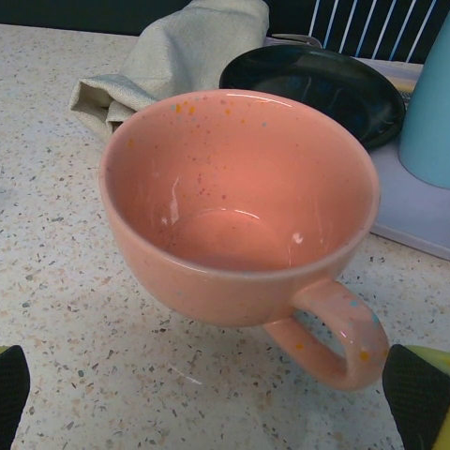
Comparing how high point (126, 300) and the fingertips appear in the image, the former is higher.
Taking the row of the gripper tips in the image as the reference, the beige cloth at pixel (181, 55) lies above it.
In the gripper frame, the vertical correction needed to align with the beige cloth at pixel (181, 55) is 7 centimeters up.
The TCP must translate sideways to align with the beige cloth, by 2 centimeters left.
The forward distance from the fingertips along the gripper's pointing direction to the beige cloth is 26 centimeters.
